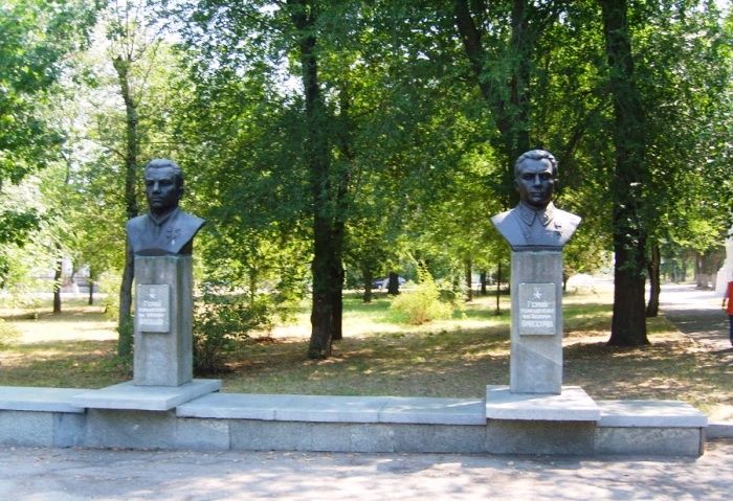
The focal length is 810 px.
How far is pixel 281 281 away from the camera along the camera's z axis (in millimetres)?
17469

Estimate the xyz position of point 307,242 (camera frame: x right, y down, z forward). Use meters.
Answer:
(-1.25, -0.18, 17.20)

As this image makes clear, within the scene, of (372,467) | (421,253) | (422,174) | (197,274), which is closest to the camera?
(372,467)

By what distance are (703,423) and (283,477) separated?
12.2 ft

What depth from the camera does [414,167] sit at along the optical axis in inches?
506

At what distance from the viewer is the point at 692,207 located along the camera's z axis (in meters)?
14.1

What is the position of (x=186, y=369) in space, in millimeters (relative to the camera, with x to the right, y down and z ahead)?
(-1940, 1290, 8781)

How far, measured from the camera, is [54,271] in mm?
31156

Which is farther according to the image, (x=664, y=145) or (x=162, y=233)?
(x=664, y=145)

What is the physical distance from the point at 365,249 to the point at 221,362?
4.47 meters

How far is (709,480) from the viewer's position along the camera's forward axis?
6477 mm

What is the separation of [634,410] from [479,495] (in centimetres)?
223

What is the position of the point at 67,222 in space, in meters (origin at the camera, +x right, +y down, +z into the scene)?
(-8.71, -0.82, 23.69)

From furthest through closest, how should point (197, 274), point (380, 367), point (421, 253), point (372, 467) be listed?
point (421, 253), point (197, 274), point (380, 367), point (372, 467)

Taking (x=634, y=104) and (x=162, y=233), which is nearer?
(x=162, y=233)

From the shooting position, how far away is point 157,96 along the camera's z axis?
17.4m

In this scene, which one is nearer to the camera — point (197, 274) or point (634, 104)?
point (634, 104)

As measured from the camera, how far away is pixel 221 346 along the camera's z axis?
14344 millimetres

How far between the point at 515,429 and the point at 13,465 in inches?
177

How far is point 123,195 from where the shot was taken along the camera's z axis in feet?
58.1

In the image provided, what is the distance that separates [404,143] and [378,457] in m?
6.58

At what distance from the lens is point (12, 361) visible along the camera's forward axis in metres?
17.0

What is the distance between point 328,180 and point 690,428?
7.90 metres
